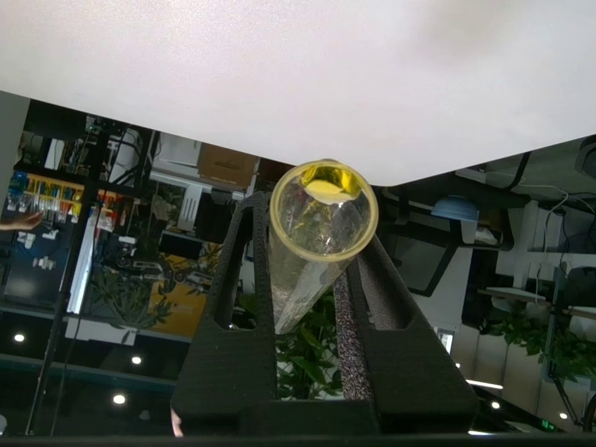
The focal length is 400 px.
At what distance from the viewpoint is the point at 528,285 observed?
298.5cm

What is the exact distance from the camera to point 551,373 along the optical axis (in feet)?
9.22

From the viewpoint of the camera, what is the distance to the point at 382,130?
0.31 metres

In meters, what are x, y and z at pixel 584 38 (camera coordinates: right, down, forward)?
(0.115, -0.075, 0.169)

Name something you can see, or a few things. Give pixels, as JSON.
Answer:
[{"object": "clear test tube", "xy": [323, 214]}]

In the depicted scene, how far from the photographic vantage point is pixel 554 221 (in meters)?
2.90

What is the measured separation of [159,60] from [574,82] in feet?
0.79

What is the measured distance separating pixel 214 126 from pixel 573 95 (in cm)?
28.9

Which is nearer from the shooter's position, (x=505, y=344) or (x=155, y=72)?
(x=155, y=72)

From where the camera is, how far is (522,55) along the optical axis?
188mm

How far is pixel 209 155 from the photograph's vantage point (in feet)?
7.70

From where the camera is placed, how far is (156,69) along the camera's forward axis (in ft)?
0.93

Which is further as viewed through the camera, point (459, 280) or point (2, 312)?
point (2, 312)

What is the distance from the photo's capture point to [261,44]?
220 mm

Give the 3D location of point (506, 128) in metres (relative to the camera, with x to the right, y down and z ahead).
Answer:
(0.133, -0.061, 0.268)

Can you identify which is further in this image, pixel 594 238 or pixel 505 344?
pixel 505 344

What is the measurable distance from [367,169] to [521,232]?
3028 millimetres

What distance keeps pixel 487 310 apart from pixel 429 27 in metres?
3.41
